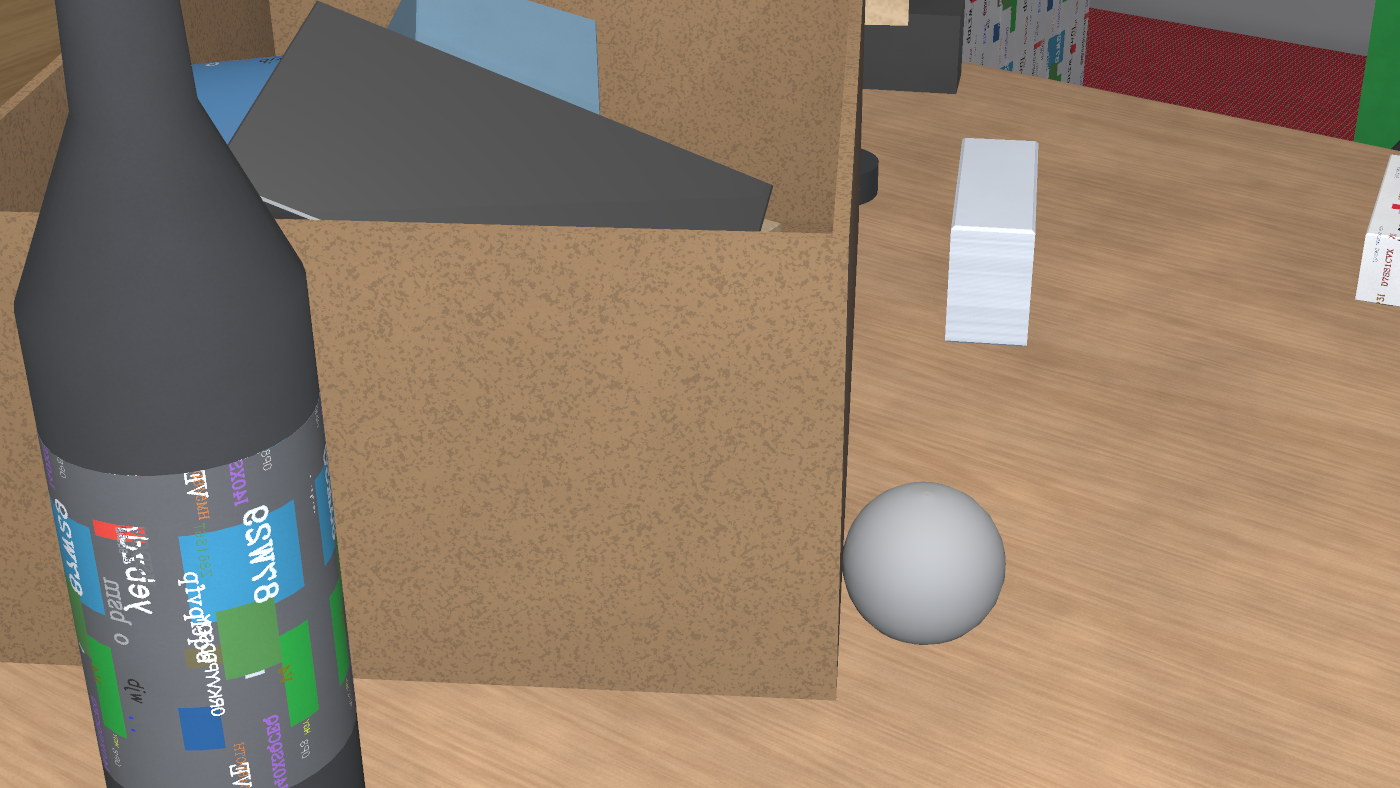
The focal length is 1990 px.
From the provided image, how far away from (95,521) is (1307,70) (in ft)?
11.910

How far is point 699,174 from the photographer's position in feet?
2.322

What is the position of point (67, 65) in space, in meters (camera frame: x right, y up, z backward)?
(-0.156, 0.081, -0.492)

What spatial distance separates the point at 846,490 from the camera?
794 mm

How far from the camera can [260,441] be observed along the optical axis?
0.525 metres

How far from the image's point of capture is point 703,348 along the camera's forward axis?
2.016ft

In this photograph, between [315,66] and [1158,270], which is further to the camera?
[1158,270]

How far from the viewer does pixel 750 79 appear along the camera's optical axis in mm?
986

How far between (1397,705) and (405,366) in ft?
1.143

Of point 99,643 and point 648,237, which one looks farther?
point 648,237

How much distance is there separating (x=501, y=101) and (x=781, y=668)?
219 millimetres

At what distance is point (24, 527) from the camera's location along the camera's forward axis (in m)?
0.670

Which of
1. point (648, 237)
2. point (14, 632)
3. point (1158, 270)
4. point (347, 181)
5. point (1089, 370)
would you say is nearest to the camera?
point (648, 237)

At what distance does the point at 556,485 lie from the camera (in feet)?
2.109

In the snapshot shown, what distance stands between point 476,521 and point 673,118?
1.299 ft

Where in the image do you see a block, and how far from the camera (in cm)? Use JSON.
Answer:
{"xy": [992, 243], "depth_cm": 87.9}

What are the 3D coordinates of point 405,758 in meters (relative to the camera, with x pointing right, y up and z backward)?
(-0.096, -0.119, -0.649)

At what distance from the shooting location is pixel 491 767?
645 millimetres
